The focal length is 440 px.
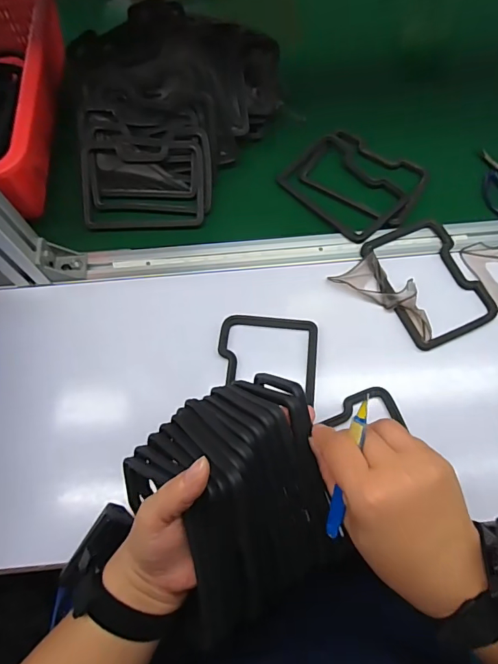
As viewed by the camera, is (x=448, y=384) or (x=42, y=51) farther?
(x=42, y=51)

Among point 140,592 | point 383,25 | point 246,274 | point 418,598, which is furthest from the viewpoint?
point 383,25

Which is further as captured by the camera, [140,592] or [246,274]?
[246,274]

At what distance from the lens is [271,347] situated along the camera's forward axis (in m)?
0.477

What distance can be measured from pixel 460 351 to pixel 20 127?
520 mm

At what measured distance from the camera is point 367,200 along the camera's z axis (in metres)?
0.565

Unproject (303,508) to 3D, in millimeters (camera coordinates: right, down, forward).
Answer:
(43, 136, 327)

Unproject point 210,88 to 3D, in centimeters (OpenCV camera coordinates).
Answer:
(-4.3, -28.2, 53.0)

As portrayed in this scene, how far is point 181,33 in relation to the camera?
0.550 m

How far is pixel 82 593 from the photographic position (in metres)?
0.313

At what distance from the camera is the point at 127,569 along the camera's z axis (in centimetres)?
31.1

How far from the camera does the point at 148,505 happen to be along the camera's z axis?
28.8 cm

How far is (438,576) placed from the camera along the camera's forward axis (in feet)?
0.822

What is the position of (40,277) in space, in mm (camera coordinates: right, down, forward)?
(-236, -60, 517)

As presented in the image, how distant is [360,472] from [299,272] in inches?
11.53

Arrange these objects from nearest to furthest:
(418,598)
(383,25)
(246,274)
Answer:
(418,598) < (246,274) < (383,25)

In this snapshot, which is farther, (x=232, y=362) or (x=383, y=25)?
(x=383, y=25)

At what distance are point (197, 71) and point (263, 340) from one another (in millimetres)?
321

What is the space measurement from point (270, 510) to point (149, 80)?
0.511m

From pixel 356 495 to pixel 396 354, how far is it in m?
0.245

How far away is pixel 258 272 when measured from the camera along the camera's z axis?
516mm

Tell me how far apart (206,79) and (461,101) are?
970 millimetres

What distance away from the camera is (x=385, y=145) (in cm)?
136.0
